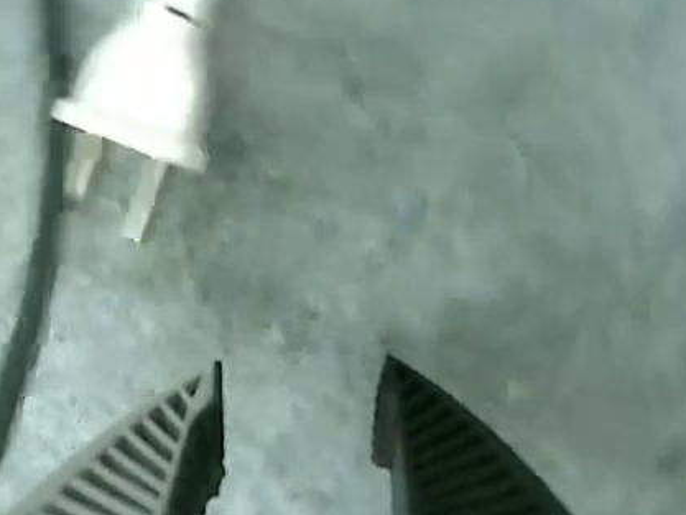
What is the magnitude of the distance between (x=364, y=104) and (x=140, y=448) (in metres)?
0.070

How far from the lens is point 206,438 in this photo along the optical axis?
4.34 inches

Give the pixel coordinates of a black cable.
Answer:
[32,282]

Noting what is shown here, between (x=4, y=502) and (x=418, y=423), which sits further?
(x=4, y=502)

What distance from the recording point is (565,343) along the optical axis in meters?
0.135

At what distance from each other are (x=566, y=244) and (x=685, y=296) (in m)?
0.022

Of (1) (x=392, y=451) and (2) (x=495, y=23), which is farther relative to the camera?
(2) (x=495, y=23)

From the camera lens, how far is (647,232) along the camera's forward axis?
13.1 cm

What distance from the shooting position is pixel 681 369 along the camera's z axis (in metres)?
0.133

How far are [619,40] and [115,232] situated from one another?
0.096 m

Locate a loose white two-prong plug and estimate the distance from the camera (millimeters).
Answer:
[140,74], 123 millimeters

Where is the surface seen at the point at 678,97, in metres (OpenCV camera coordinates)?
(0.056, -0.027, 0.128)

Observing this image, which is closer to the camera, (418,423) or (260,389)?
(418,423)

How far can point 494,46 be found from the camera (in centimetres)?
13.0

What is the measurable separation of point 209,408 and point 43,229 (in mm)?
55

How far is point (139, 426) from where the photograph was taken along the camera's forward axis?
10.5 centimetres

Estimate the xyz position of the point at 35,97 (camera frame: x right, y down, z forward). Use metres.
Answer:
(-0.058, -0.030, 0.138)

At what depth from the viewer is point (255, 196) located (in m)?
0.136

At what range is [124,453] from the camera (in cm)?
9.9
